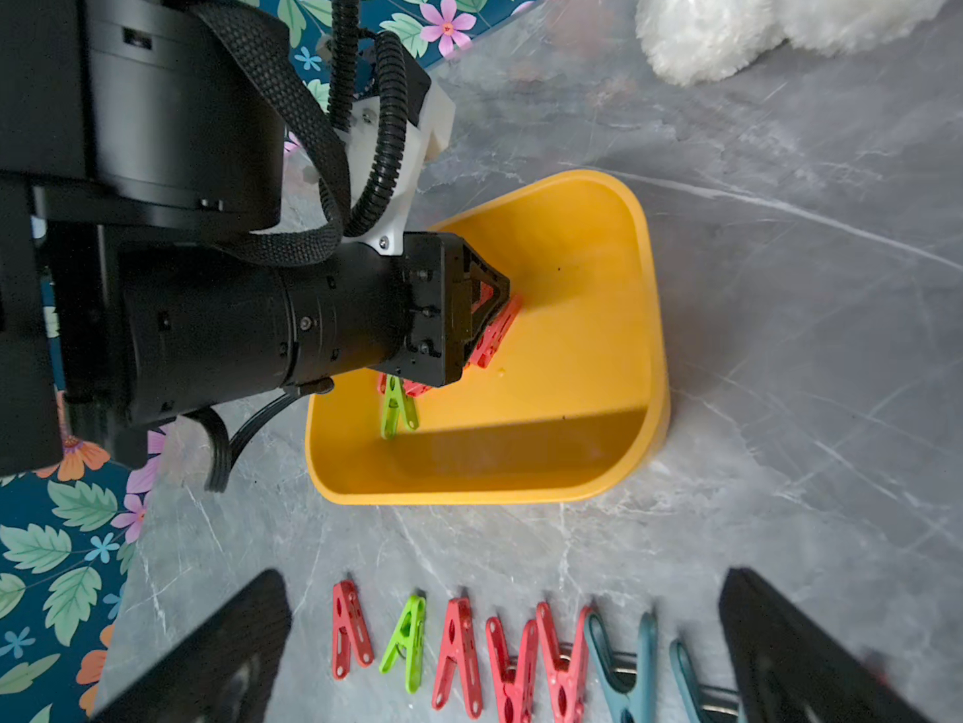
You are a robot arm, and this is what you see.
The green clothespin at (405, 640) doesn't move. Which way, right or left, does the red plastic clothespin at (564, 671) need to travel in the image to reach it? Left.
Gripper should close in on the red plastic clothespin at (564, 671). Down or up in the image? Down.
